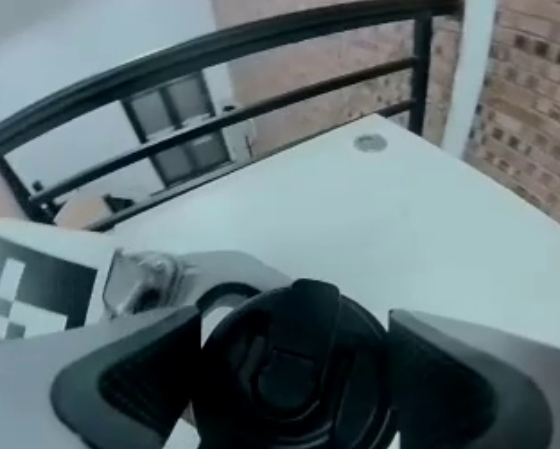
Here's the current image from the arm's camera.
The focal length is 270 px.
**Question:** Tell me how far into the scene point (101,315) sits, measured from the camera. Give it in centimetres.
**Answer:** 11.6 cm

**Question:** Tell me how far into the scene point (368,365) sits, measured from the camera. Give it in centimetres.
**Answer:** 9.0 cm

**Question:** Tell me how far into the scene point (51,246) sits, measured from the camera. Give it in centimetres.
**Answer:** 11.4 cm

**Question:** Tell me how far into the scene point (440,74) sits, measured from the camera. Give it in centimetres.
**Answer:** 91.3 cm

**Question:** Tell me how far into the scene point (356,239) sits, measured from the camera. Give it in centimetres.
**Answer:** 36.5 cm

